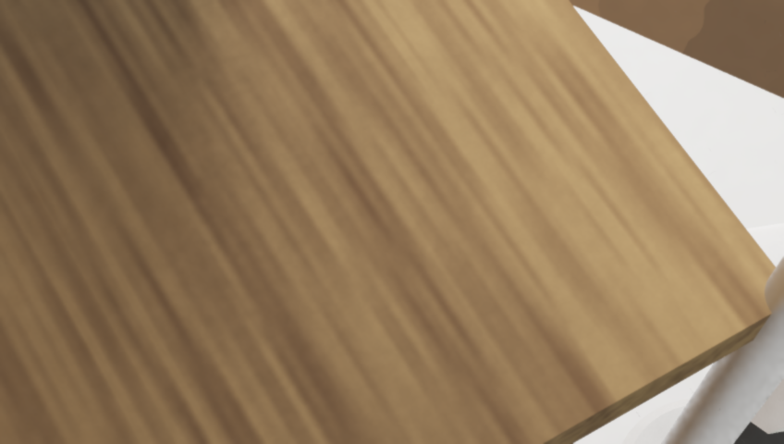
1. Now find how far the point at <667, 407> is from the point at <751, 436>. (in inches) Reply in plain English.
I get 4.6 in.
2. ok so the point at <751, 436> and the point at <314, 312>, which one is further away from the camera in this shot
Reply in plain English.
I think the point at <751, 436>.
3. Measure the straight-line distance from the point at <515, 387> to the point at <314, 312>. (in inches) Reply in plain English.
That's roughly 1.9 in.
4. distance from camera to the point at <667, 407> (inches)? Reply in plain English.
Roughly 24.6 in.
5. Estimate, in the real 3D scene, the distance from the point at <322, 34> to the point at <626, 250>. (in inches) Reply in plain English.
About 3.6 in.
6. How far from the camera would you say the point at <227, 360> is (inches)? Reply in plain English.
13.3 in.
7. Guess how far the point at <322, 34> is from the lens. (in inches) Reply in plain English.
Approximately 15.0 in.
